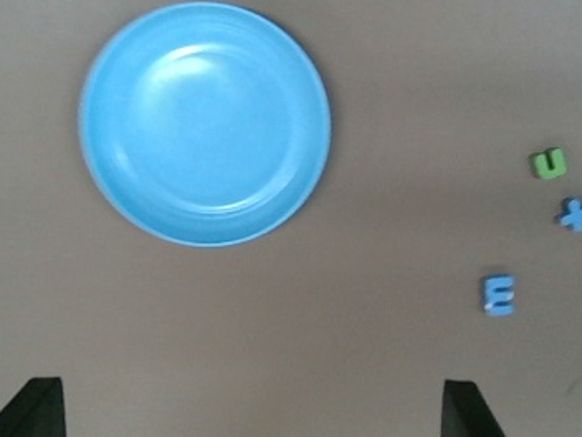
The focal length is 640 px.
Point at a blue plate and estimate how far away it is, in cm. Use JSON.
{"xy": [205, 118], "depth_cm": 53.7}
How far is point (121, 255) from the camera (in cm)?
56.7
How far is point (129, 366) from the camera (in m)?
0.592
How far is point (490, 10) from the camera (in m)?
0.528
